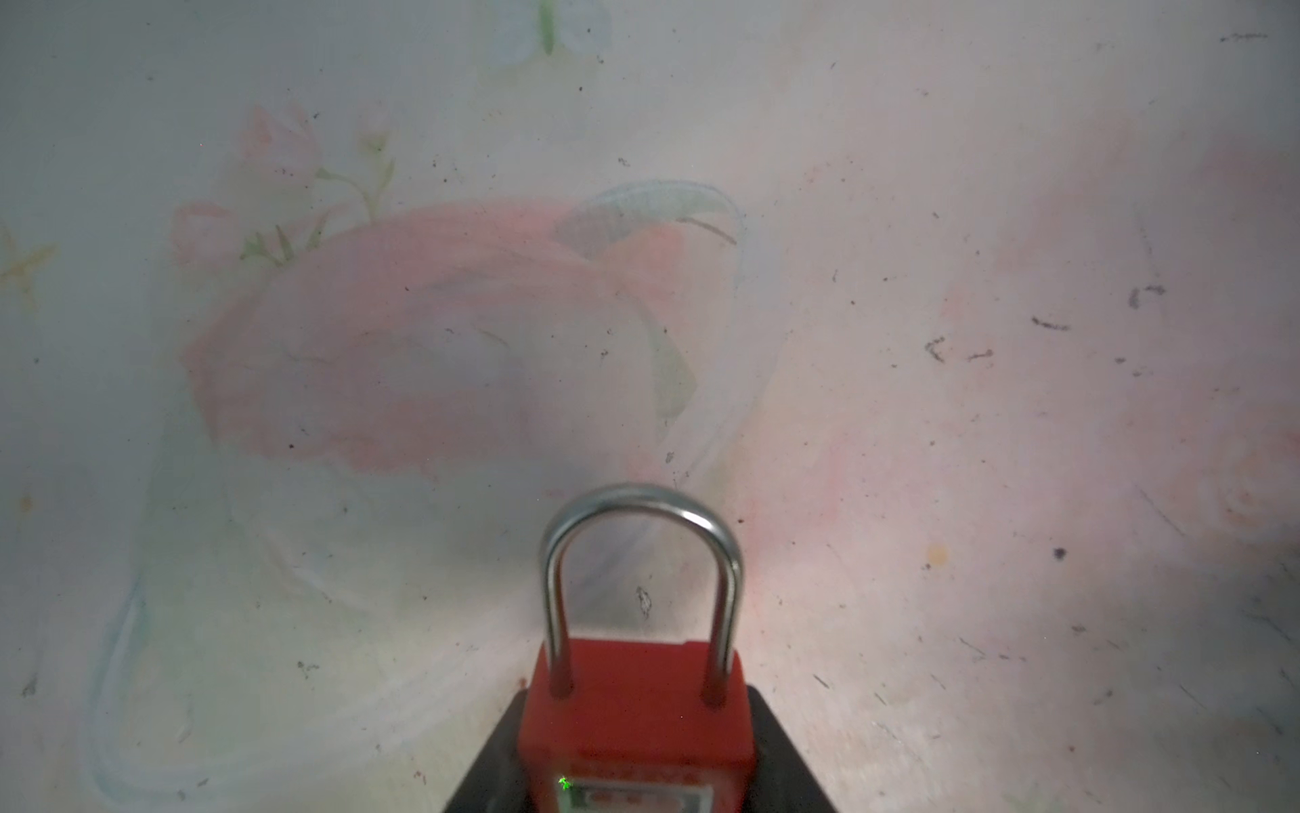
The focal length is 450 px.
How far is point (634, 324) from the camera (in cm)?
13.9
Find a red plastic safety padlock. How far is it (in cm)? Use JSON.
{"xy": [634, 738], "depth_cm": 7.6}
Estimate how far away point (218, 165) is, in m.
0.152
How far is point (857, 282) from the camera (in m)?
0.133
